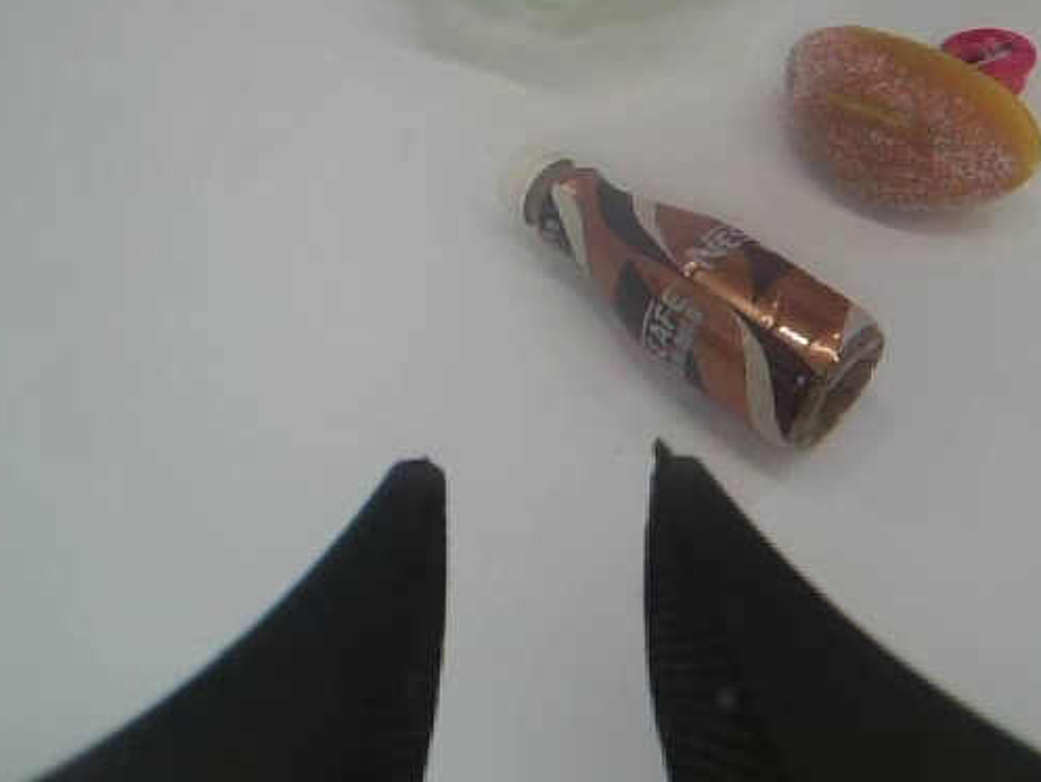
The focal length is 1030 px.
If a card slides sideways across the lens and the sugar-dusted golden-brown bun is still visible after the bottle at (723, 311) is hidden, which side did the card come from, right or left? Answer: left
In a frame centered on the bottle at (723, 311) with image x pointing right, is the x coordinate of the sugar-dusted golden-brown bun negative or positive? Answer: positive
